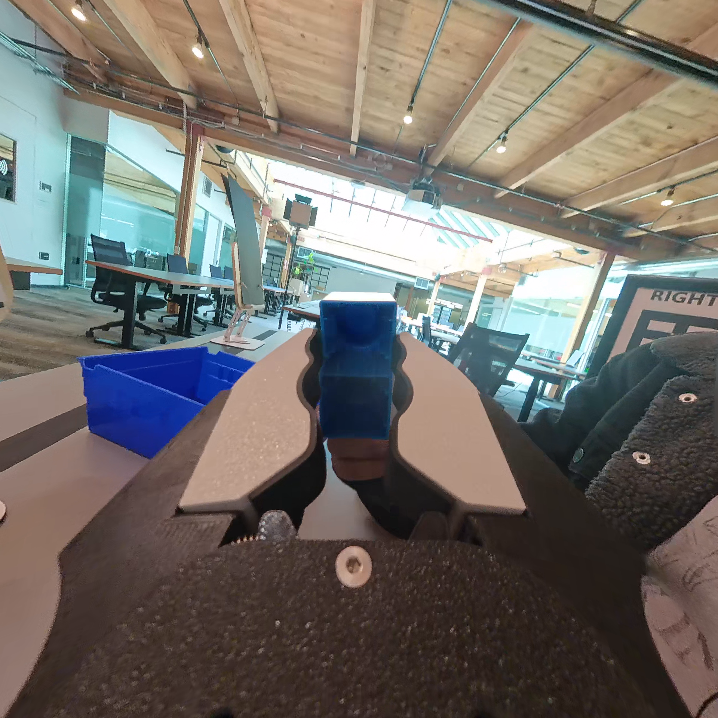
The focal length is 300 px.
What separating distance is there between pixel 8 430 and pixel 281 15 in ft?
13.685

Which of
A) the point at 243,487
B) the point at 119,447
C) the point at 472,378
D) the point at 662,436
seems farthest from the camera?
the point at 472,378

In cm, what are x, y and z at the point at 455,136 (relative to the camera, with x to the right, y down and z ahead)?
(115.3, -266.3, 360.8)

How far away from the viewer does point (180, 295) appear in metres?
3.890

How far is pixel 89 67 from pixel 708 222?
8.830 m

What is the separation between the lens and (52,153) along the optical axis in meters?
4.483

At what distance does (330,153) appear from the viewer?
4.775 meters

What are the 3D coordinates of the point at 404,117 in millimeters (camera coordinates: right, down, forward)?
(548, -2906, 3632)

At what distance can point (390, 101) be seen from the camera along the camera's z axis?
12.032 feet

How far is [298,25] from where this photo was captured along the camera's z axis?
9.537ft

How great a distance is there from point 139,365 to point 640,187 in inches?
212.64

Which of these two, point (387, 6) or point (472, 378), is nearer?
point (472, 378)

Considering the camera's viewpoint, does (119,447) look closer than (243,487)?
No

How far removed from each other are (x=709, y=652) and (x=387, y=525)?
0.833ft

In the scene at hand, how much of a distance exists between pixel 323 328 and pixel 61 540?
315 mm

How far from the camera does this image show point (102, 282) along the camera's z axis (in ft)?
9.627

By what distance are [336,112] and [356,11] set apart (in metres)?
1.600

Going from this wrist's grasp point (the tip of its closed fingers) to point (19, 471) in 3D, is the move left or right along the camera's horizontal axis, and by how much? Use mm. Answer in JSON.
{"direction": "left", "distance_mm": 355}

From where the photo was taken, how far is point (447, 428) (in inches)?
3.16

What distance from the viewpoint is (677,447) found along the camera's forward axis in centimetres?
25.7

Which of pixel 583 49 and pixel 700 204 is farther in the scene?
pixel 700 204

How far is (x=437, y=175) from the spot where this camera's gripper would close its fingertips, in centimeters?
560.7

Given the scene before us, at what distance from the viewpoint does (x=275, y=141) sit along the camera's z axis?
15.288ft

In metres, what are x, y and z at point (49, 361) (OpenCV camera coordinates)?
(-2.329, 0.021, 2.267)

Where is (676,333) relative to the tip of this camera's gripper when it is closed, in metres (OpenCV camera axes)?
(0.604, -0.040, 0.429)

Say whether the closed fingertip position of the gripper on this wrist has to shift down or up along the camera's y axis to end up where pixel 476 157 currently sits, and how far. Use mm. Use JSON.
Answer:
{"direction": "up", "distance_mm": 2888}

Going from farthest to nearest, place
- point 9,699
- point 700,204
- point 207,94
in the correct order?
point 207,94, point 700,204, point 9,699
